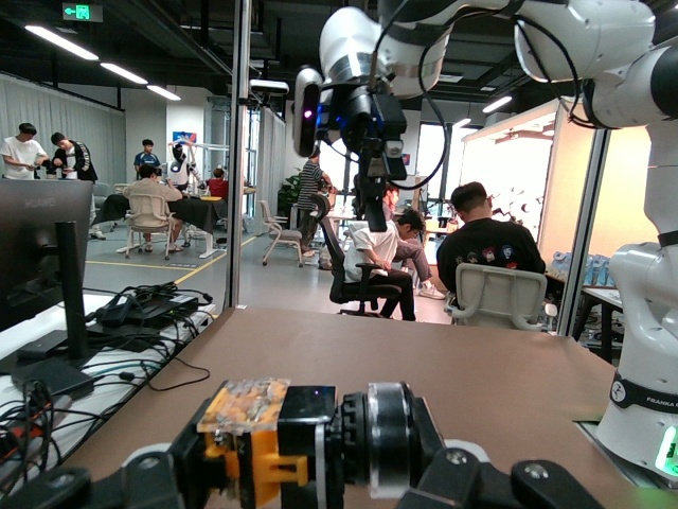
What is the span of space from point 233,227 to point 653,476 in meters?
1.266

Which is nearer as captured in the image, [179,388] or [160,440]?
[160,440]

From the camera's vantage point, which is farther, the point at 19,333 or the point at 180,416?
the point at 19,333

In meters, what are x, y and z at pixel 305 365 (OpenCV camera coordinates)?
(-0.096, 0.275, 1.067)

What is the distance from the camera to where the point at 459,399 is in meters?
0.949

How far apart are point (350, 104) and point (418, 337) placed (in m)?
0.980

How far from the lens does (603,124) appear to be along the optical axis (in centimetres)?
63.9

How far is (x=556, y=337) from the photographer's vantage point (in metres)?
1.444

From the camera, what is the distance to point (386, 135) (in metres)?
0.495

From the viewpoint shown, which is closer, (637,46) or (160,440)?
(637,46)

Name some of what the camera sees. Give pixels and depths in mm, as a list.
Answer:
- switch [270,438]: 119 mm

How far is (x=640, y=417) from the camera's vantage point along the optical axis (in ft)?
2.424

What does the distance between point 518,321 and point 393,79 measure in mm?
1797

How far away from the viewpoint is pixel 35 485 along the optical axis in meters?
0.101

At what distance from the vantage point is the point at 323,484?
0.116m

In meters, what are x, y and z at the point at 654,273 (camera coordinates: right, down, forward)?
(0.543, 0.024, 0.708)

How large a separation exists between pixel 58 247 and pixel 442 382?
3.234 ft

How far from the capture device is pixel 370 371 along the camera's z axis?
106.0 cm
